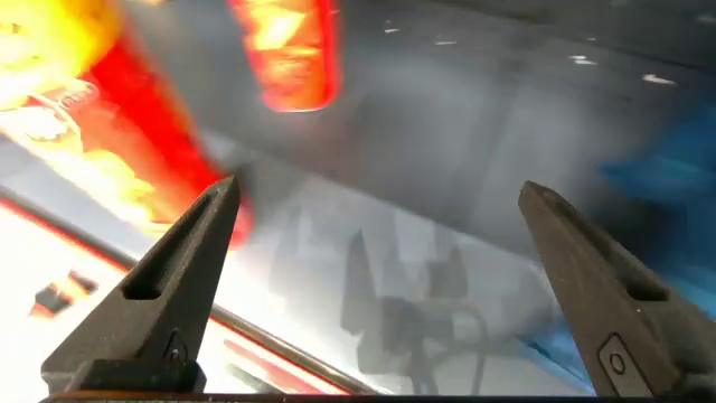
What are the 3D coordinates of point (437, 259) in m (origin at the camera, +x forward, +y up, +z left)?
(0.277, -0.044, -0.058)

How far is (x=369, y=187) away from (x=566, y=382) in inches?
7.55

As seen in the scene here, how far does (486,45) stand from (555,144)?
0.12 meters

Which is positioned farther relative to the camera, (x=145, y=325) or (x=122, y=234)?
(x=122, y=234)

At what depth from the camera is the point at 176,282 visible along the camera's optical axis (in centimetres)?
7.7

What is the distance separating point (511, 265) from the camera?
0.894ft

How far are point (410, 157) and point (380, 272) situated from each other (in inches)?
4.26

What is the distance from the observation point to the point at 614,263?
8.5 centimetres

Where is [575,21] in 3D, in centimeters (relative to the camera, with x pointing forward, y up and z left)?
(32.9, 15.9, -19.2)

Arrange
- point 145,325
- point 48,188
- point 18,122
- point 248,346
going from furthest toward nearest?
point 48,188 > point 248,346 > point 18,122 > point 145,325

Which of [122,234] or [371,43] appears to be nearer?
[122,234]

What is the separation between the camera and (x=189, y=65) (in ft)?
1.31

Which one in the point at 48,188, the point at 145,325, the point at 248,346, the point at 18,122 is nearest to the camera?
the point at 145,325

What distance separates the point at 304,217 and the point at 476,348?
0.16 m

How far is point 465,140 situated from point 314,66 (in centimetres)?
14.6

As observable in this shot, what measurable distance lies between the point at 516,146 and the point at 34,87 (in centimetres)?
32.1

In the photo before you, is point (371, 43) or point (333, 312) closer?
point (333, 312)

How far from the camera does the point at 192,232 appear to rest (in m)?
0.09

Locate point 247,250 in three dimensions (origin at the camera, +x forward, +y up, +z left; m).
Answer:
(0.287, -0.039, 0.087)

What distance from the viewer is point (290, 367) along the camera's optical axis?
9.64 inches

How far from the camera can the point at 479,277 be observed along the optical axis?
0.884 feet

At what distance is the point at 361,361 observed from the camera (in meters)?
0.24

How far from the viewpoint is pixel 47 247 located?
0.997 ft
